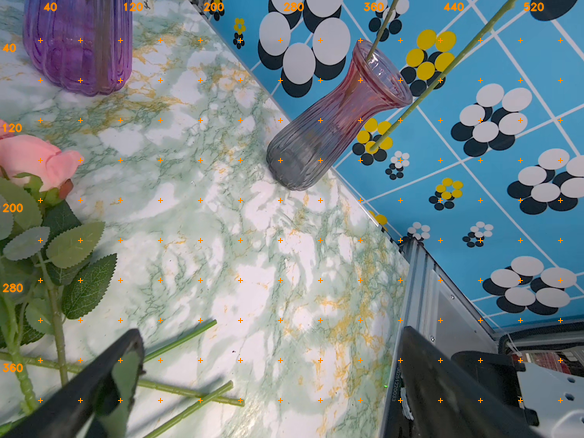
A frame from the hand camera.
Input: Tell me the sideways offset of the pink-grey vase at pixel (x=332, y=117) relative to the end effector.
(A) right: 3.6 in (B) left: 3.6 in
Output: A
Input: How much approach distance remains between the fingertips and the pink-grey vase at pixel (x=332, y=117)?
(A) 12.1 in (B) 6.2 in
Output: A
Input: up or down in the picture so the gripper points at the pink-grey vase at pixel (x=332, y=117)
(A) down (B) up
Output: B
